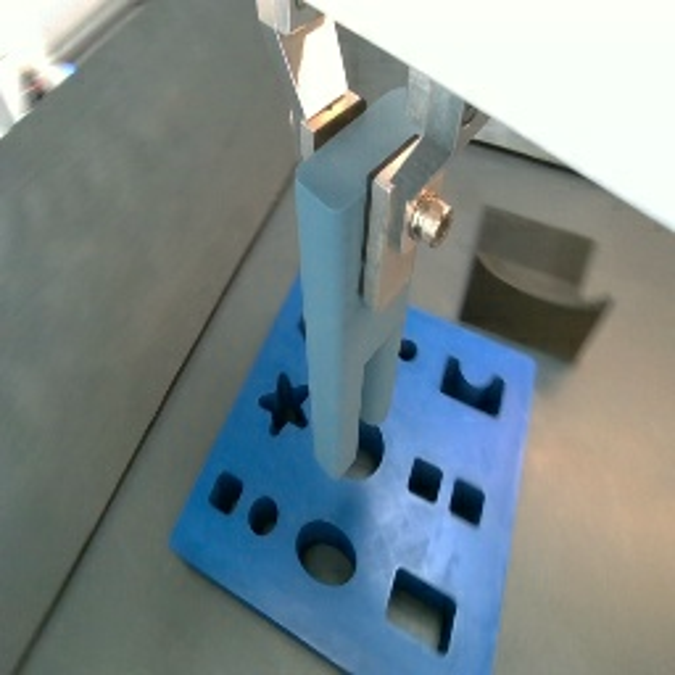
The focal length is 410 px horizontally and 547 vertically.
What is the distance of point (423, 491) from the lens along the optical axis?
34.8 centimetres

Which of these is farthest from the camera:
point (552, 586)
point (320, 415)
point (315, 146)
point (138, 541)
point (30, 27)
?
point (30, 27)

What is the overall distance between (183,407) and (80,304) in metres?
0.12

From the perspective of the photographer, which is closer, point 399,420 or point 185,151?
point 399,420

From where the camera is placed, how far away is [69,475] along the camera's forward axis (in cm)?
34.4

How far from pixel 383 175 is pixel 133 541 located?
34.4 centimetres

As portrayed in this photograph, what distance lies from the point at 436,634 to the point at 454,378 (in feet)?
0.52

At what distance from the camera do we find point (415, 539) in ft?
0.97

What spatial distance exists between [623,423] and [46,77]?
693 mm

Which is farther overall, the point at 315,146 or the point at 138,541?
the point at 138,541

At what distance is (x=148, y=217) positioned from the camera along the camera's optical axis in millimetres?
411

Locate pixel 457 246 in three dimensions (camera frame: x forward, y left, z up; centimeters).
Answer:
(48.6, -15.1, 8.3)

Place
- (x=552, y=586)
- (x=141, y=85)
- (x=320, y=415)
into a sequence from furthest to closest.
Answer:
(x=141, y=85), (x=552, y=586), (x=320, y=415)

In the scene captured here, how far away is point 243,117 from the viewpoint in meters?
0.50

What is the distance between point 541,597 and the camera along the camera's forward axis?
1.052 ft

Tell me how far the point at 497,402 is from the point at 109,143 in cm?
40.2

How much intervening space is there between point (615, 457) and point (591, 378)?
0.06m

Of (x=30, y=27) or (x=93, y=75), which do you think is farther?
(x=30, y=27)

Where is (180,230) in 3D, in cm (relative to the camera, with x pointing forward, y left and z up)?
(43.3, 15.7, 8.7)

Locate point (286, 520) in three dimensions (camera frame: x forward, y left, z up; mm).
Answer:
(306, 32, -100)

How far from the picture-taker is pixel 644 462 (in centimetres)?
36.3

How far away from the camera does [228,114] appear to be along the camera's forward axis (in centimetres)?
48.3

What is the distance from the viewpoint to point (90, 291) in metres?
0.37
